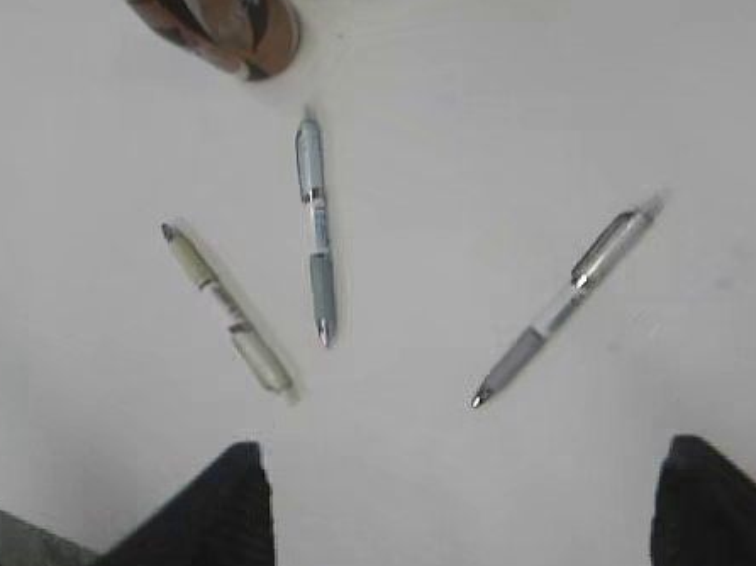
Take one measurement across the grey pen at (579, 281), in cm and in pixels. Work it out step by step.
Actual size ≈ 14.8 cm
Endpoints: (471, 405), (656, 195)
Size in the image = √((656 − 471)² + (405 − 195)²) = 280 px
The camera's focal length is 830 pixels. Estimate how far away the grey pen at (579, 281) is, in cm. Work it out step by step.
Depth = focal length × actual size ÷ size in the image = 830 × 14.8 ÷ 280 = 43.9 cm
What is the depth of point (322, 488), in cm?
48.4
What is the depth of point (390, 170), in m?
0.487
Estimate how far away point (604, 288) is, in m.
0.435
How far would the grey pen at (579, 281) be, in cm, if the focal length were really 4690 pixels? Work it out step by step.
Depth = focal length × actual size ÷ size in the image = 4690 × 14.8 ÷ 280 = 247.9 cm
